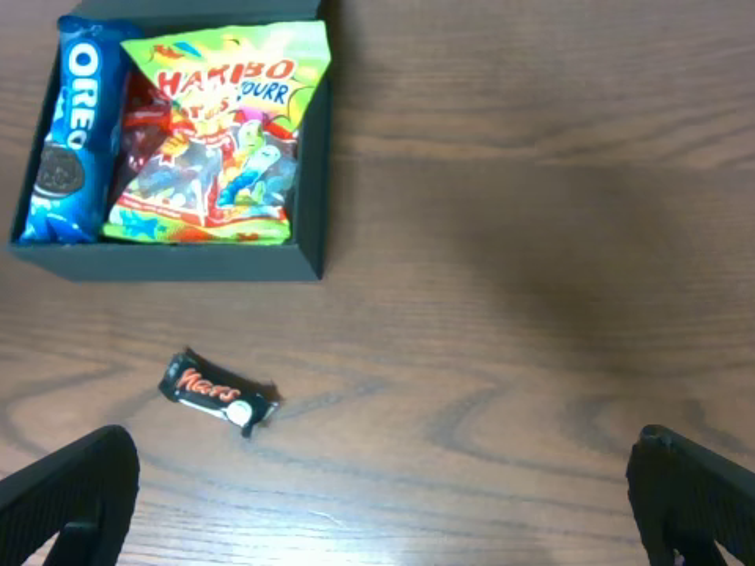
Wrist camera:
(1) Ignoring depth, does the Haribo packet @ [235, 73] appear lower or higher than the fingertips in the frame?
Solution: higher
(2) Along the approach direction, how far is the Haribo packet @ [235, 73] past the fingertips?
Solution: 308 mm
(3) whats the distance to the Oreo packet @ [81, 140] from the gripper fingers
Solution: 347 mm
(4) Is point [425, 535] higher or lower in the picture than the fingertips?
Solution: lower
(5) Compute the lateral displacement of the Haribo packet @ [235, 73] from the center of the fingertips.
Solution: 102 mm left
